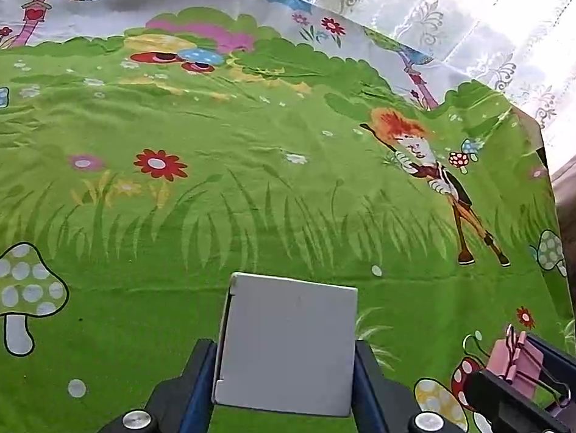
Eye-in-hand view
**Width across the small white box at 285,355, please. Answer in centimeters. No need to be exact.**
4 centimeters.

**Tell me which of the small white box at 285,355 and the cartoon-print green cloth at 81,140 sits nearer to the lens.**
The small white box.

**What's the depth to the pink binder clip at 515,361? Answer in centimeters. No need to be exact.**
13 centimeters.

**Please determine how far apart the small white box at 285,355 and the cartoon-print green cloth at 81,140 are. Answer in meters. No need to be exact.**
0.24 meters.

